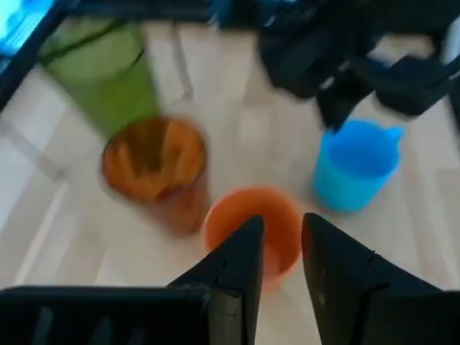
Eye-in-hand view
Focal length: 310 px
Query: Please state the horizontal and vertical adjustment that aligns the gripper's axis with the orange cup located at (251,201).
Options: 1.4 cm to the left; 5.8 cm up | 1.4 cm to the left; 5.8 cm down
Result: 1.4 cm to the left; 5.8 cm down
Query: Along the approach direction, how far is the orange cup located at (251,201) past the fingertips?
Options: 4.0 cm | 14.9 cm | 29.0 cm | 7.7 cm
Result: 14.9 cm
